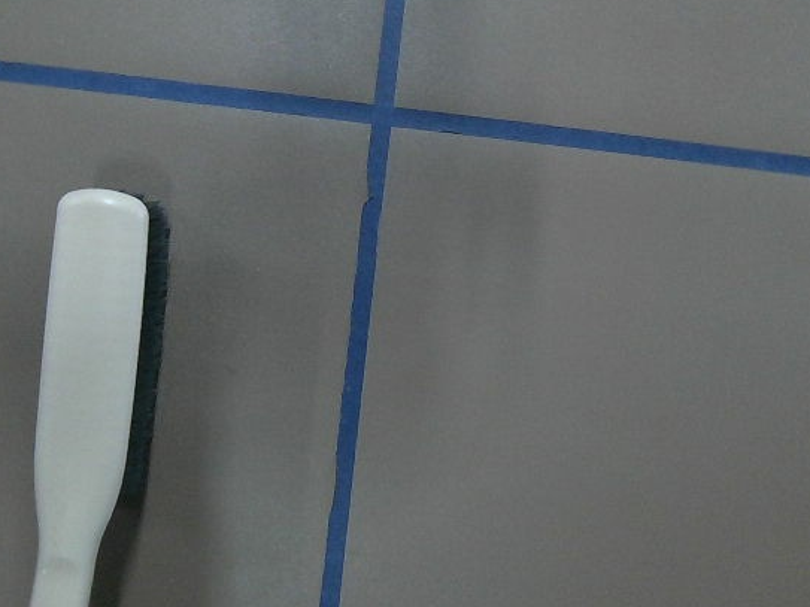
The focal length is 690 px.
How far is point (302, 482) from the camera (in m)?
0.352
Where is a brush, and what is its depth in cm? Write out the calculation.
Location: (109, 257)
Endpoints: (36, 432), (149, 443)
Size in the image = √((149 - 36)² + (443 - 432)²) = 114 px
True size ≈ 5.6 cm
Distance = focal length · true size / size in the image = 690 · 5.6 / 114 = 33.9 cm
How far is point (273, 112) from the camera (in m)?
0.348
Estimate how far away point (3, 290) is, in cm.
34.6
